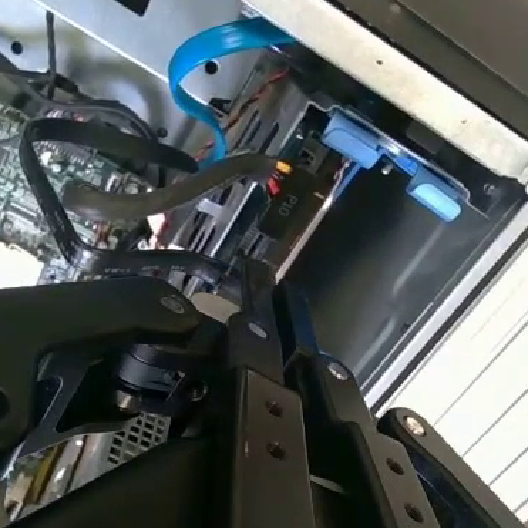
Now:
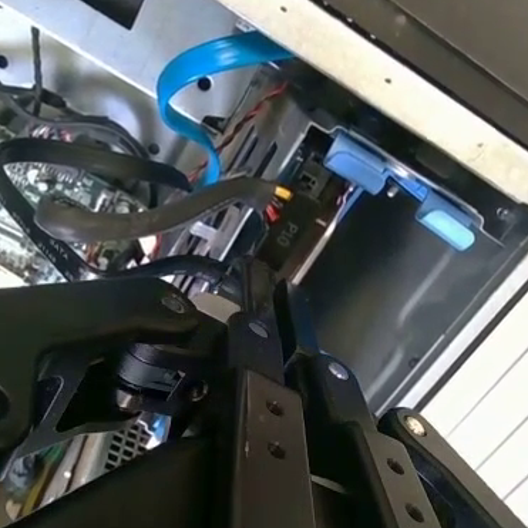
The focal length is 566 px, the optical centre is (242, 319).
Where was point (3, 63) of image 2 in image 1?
[18, 49]
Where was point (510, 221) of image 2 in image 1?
[495, 196]
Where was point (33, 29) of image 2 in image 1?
[48, 16]
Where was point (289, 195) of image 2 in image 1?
[289, 169]
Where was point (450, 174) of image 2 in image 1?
[438, 150]
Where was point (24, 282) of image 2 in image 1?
[38, 260]
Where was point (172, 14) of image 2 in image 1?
[182, 2]
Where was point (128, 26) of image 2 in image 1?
[140, 12]
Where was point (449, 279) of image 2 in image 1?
[439, 251]
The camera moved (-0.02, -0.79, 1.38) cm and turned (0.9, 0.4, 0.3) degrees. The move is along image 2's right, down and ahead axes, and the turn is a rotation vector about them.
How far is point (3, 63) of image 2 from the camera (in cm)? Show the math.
Match in image 1: (18, 49)
Lens distortion: small
Corrected for the turn = (18, 49) rotated by (-0.9, -0.4, -0.3) degrees = (14, 60)
Parallax in x = 14 - 3 = 11 px
Pixels from centre = 14 - 242 = -228 px
Depth = (focal length · move right - pixels from centre · move ahead) / parallax = (566 · (-0.02) - (-228) · 1.38) / 11 = (-11.32 - (-314.64)) / 11 = 303.32 / 11 = 27.6 cm
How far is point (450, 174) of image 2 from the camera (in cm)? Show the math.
Match in image 1: (438, 150)
Lens distortion: small
Corrected for the turn = (438, 150) rotated by (-0.9, -0.4, -0.3) degrees = (432, 159)
Parallax in x = 432 - 450 = -18 px
Pixels from centre = 432 - 242 = 190 px
Depth = (focal length · move right - pixels from centre · move ahead) / parallax = (566 · (-0.02) - 190 · 1.38) / (-18) = (-11.32 - 262.2) / (-18) = -273.52 / (-18) = 15.2 cm
